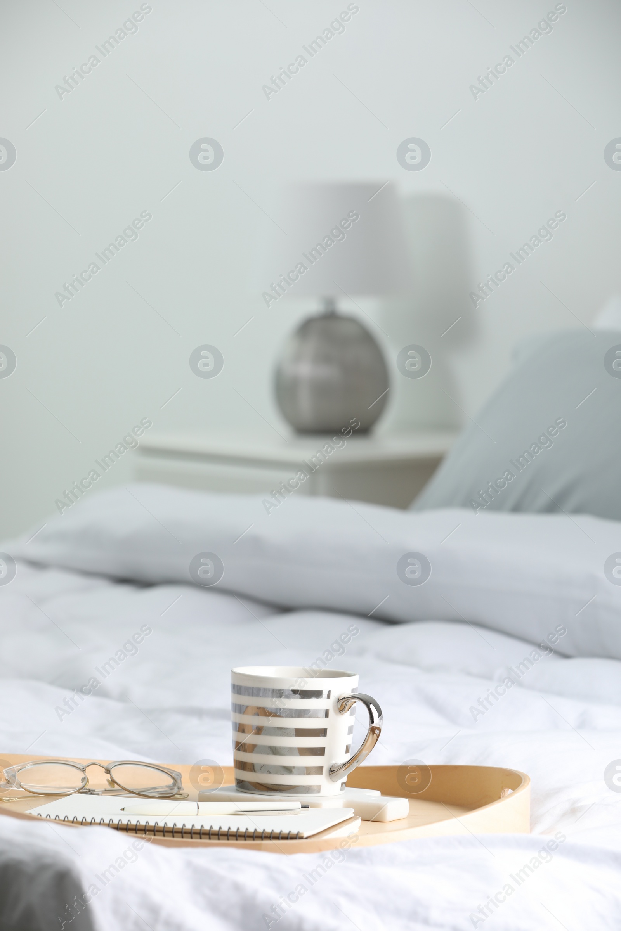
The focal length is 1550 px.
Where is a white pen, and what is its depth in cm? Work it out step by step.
Position in the image: (211, 808)
Opposite edges: (122, 808), (301, 808)
Size in pixels = 301 - 122 = 179 px
Physical size: about 10.9 cm
Distance = focal length * physical size / size in pixels = 1550 * 10.9 / 179 = 94.4 cm
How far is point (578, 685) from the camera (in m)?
1.439
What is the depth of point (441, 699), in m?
1.388
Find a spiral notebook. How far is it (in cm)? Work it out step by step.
Position in the image: (198, 823)
Opposite edges: (31, 812), (355, 829)
Size in pixels = sqrt((355 - 31)^2 + (829 - 812)^2) = 324 px
Physical size: about 19.3 cm
Distance = focal length * physical size / size in pixels = 1550 * 19.3 / 324 = 92.3 cm
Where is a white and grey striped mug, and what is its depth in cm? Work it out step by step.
Position in the image: (296, 729)
Opposite edges: (233, 724), (378, 734)
Size in pixels = sqrt((378 - 233)^2 + (734 - 724)^2) = 145 px
Physical size: about 9.4 cm
Distance = focal length * physical size / size in pixels = 1550 * 9.4 / 145 = 100.5 cm
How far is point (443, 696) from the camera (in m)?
1.392
